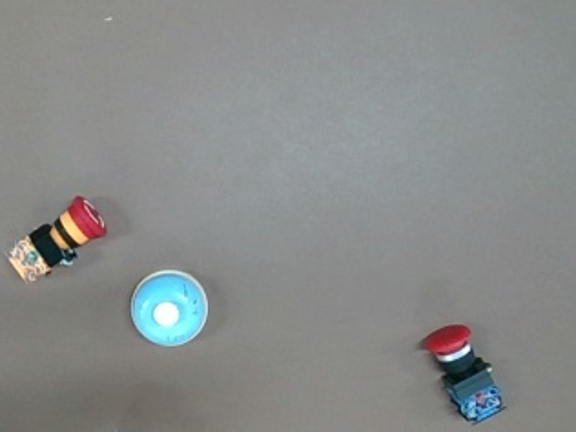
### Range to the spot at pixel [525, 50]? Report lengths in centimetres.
~61.5 cm.

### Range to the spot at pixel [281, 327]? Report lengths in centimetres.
~59.9 cm.

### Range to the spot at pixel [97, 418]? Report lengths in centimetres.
~58.2 cm.

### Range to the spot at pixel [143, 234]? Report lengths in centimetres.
~58.4 cm.

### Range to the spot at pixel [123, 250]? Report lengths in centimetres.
~58.2 cm.

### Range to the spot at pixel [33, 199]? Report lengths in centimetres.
~57.2 cm.

